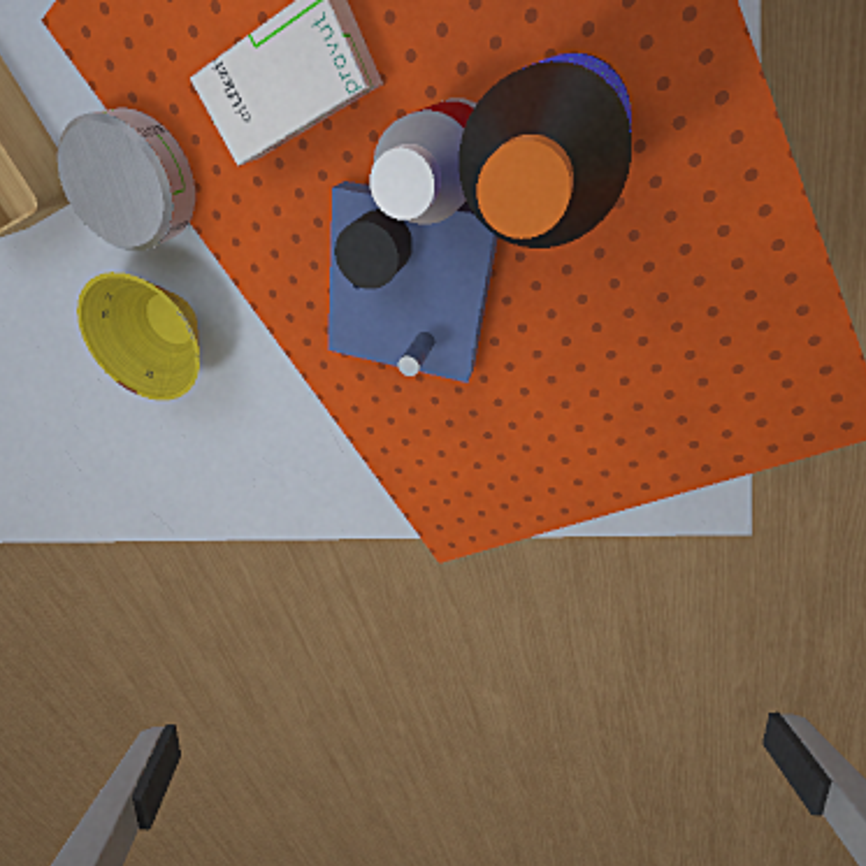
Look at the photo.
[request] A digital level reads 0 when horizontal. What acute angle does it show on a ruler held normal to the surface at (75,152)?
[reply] about 89 deg
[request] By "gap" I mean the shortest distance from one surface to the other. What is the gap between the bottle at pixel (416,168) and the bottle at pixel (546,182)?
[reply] about 0.2 in
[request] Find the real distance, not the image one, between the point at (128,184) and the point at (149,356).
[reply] about 5.4 in
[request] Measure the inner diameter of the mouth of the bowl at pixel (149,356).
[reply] about 3.7 in
